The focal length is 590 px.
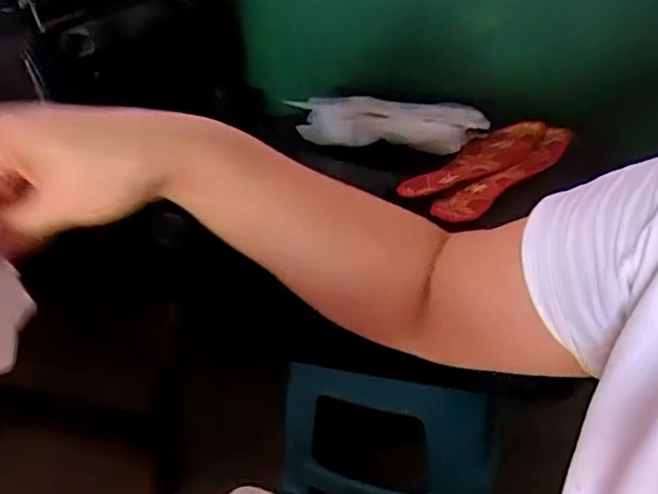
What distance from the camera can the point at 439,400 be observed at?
80.8cm

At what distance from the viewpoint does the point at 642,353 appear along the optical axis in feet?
0.858

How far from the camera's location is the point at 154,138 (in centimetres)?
31.3

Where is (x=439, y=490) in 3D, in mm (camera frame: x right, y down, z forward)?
(161, 355, 865)

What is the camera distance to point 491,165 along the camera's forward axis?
71.6cm

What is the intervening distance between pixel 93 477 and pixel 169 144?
846 mm

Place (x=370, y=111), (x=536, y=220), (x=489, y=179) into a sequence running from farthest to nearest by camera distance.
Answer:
(x=370, y=111) > (x=489, y=179) > (x=536, y=220)

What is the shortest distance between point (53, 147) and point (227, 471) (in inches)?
33.70

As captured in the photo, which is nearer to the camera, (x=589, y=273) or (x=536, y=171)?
(x=589, y=273)

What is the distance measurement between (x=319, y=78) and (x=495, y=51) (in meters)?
0.320

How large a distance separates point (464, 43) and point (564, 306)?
0.860 m

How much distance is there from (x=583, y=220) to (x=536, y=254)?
30 millimetres

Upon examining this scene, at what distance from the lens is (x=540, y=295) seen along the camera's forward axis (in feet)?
1.052

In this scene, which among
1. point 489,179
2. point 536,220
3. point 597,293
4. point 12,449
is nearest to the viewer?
point 597,293

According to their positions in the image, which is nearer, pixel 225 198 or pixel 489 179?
pixel 225 198

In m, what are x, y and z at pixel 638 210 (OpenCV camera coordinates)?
(0.145, -0.017, 0.279)

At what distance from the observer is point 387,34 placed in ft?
3.392

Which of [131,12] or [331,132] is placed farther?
[331,132]

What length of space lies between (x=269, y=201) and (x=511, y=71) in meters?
0.908

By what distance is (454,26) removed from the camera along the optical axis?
3.335 ft

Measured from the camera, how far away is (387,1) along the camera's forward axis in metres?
0.945

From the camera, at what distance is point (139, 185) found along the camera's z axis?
316 mm

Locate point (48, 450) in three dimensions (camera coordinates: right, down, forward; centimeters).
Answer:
(-45.3, 32.9, 95.9)
